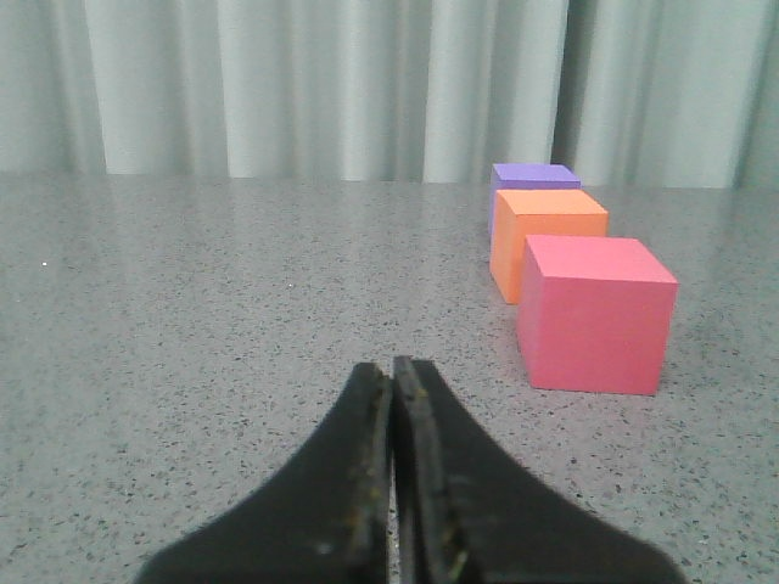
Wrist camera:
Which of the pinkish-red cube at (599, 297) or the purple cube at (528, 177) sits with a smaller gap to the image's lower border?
the pinkish-red cube
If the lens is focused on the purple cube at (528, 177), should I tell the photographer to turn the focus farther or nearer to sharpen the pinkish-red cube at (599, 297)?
nearer
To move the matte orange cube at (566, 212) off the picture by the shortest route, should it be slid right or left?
right
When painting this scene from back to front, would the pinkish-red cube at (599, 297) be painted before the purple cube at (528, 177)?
no
